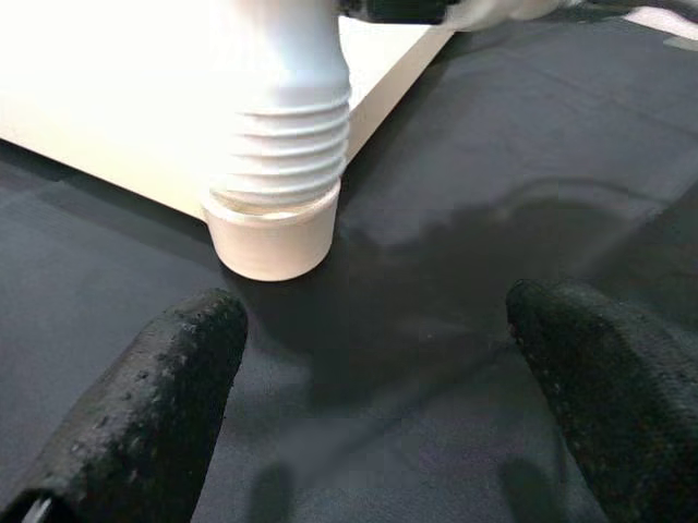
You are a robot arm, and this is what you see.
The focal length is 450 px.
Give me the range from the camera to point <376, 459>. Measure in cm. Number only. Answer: 14.3
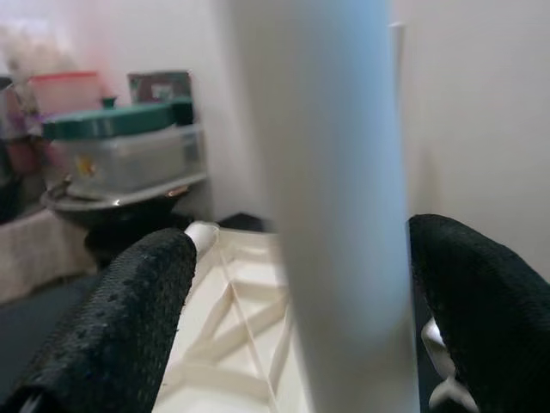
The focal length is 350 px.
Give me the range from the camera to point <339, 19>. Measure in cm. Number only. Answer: 6.6
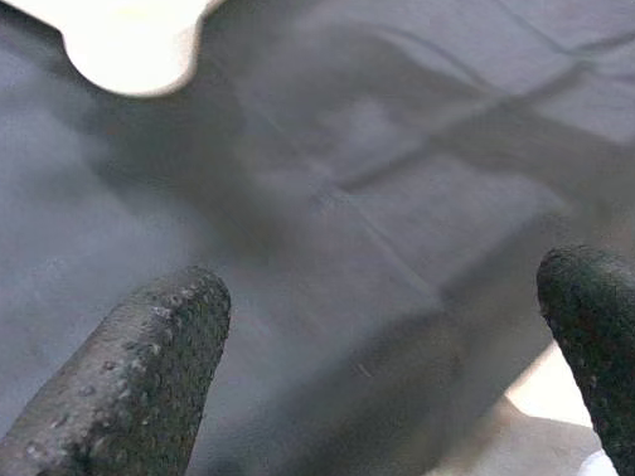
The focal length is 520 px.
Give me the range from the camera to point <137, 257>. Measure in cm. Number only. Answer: 23.4
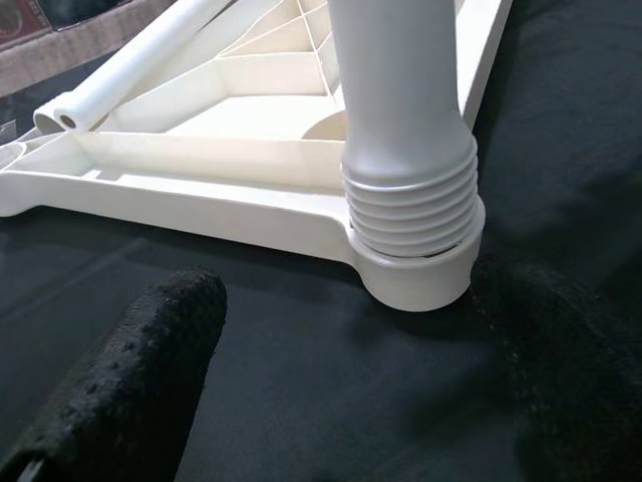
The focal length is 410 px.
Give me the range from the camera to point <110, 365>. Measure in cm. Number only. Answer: 6.0
